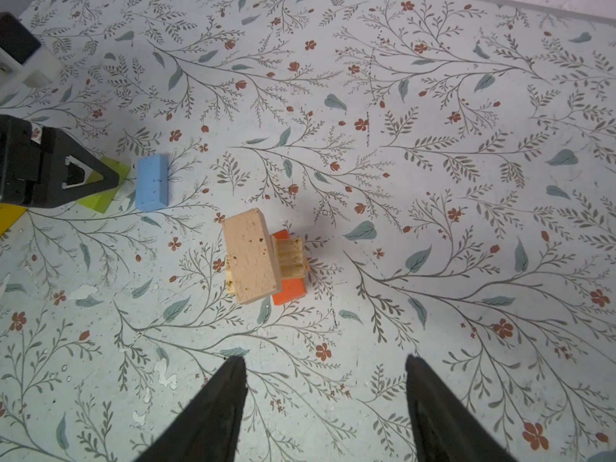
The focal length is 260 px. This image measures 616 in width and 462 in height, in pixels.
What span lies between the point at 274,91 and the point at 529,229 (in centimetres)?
32.8

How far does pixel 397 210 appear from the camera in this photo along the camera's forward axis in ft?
0.878

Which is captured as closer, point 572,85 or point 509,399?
point 509,399

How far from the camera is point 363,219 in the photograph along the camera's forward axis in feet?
0.888

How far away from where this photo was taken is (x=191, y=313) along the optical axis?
273mm

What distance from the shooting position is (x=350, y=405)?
226 mm

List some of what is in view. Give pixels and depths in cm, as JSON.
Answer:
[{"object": "wood block tower", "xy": [254, 256], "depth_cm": 18.5}]

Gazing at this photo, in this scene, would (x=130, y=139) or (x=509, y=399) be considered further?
(x=130, y=139)

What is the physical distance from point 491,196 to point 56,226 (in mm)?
496

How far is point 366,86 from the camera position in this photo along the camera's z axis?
12.52 inches

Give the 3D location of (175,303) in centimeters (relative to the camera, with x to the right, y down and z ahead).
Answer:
(-13.5, 7.0, 27.8)

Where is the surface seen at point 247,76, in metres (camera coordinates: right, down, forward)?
(-0.080, -0.197, 0.352)

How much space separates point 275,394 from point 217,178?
225mm

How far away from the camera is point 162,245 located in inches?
11.82

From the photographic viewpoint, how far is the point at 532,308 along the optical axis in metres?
0.222

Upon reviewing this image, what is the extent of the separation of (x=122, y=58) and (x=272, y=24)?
0.229 metres

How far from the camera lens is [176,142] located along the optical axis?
33.9cm

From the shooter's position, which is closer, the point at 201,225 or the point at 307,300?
the point at 307,300
